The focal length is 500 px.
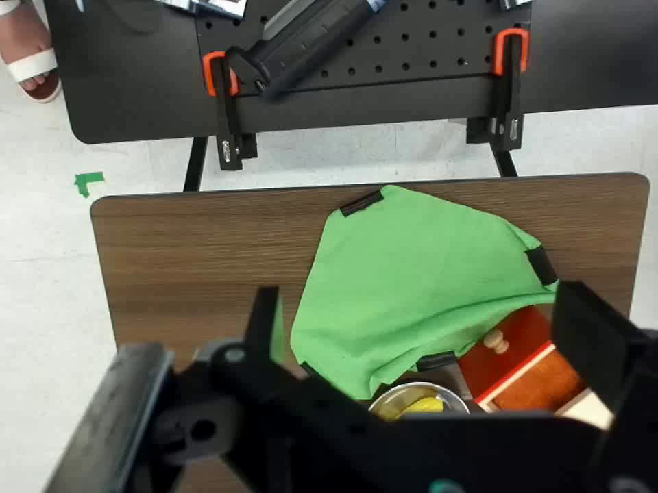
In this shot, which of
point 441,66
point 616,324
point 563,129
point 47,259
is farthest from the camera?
point 47,259

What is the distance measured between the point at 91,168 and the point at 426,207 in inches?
37.93

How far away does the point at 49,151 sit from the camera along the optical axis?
1.22m

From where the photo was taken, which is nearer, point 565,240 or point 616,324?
point 616,324

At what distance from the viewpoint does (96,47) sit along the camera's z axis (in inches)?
19.71

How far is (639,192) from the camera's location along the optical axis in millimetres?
579

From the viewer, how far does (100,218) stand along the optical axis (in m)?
0.57

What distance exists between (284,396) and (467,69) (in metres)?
0.48

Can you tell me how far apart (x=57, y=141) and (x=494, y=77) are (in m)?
1.09

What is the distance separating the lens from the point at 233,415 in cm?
11.3

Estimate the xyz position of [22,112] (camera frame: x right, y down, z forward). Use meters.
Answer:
(-0.720, -0.316, 1.198)

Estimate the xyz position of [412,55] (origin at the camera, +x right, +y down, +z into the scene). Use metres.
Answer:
(0.083, -0.190, 0.500)

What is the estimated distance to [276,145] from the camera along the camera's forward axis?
1.27 m

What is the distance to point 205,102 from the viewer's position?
51.5cm

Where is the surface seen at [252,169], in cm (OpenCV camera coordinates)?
(-19.4, -19.6, 128.4)

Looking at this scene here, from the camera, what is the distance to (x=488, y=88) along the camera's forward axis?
51.4 centimetres

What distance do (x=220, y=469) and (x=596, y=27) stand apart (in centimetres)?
69.3

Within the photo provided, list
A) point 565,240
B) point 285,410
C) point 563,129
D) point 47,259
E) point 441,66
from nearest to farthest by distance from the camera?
point 285,410 → point 441,66 → point 565,240 → point 563,129 → point 47,259

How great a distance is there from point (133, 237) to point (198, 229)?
0.08 meters

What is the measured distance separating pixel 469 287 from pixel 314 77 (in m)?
0.31

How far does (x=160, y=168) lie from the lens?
124.3 centimetres

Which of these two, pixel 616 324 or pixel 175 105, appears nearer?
pixel 616 324
